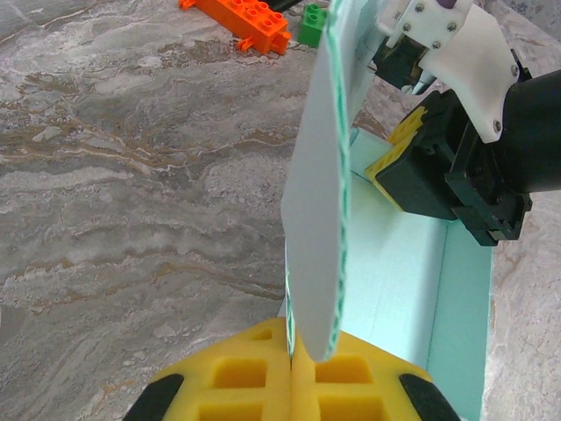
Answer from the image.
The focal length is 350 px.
If the orange brick at (250, 19) were moved to the right, would it end up farther from the gripper?
1) No
2) Yes
1
As seen in the frame, on which horizontal side of the fingertips is the green brick at (314, 17)?
1) left
2) right
2
